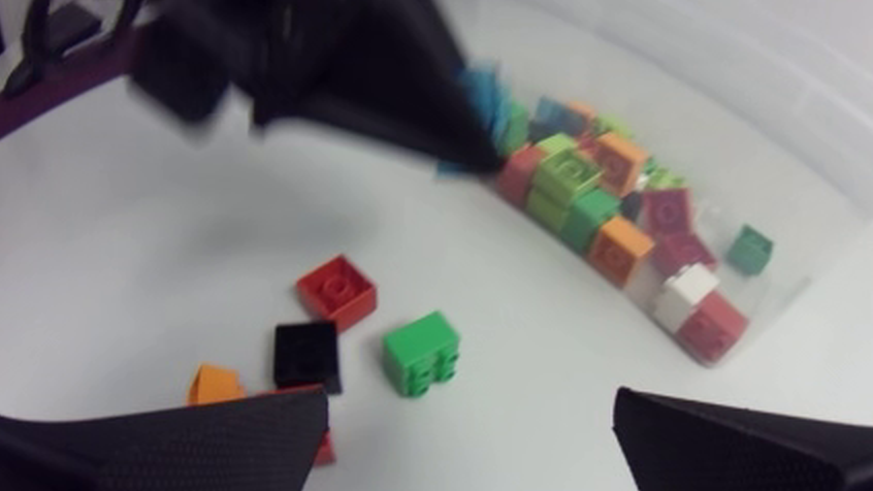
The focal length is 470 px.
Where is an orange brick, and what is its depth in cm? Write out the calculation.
Position in the image: (622, 248)
Endpoints: (597, 234), (639, 265)
Size in pixels = √((639 - 597)² + (265 - 234)²) = 52 px
Actual size ≈ 3.2 cm
Distance = focal length · actual size / size in pixels = 470 · 3.2 / 52 = 28.9 cm
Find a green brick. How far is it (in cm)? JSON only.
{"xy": [593, 209], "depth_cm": 27.5}
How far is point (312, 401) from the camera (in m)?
0.09
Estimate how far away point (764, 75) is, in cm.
14.3
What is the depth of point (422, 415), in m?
0.22
